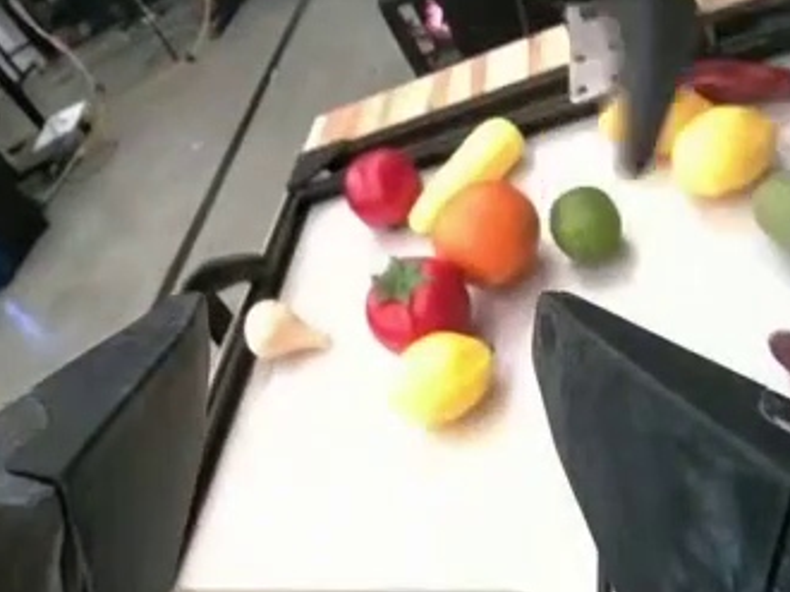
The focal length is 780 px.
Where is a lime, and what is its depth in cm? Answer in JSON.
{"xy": [582, 221], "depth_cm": 51.6}
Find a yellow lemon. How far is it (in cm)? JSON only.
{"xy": [726, 145], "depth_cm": 49.2}
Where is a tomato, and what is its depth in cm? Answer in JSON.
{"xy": [417, 298], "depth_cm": 51.0}
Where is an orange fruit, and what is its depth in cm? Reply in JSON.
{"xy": [487, 233], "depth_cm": 53.1}
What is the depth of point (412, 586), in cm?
42.0
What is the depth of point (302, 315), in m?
0.663
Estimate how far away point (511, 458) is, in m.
0.449
